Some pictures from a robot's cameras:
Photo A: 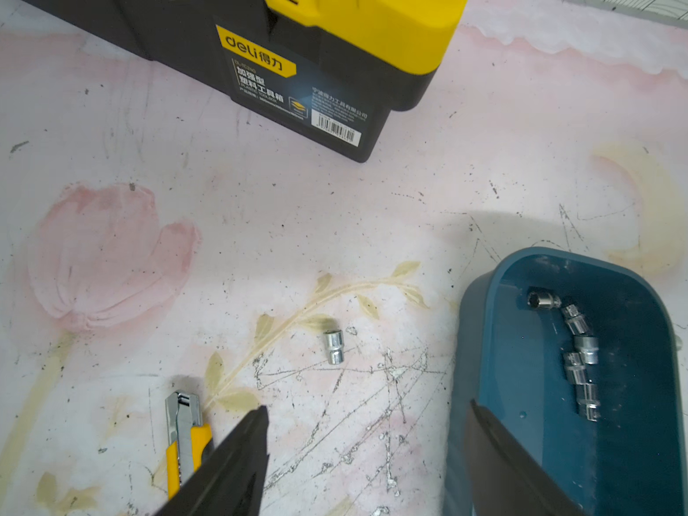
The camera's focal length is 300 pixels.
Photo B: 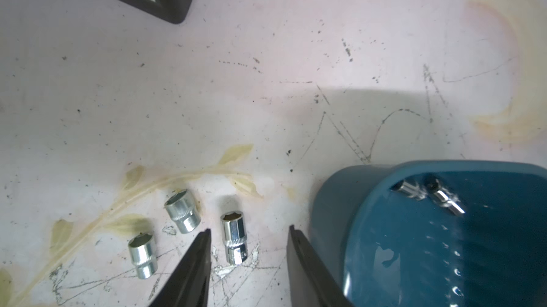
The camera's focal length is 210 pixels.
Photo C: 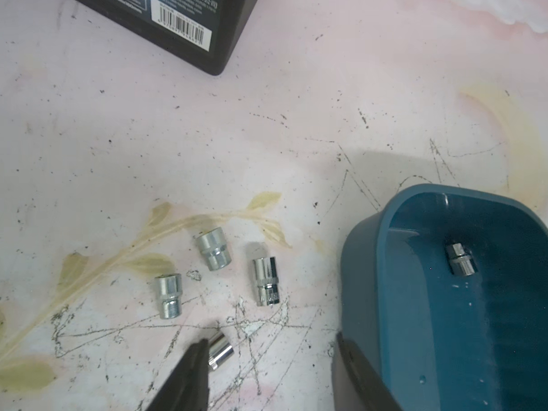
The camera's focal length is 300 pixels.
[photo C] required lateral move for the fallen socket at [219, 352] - Left.
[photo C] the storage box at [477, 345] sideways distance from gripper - Right 16.9 cm.
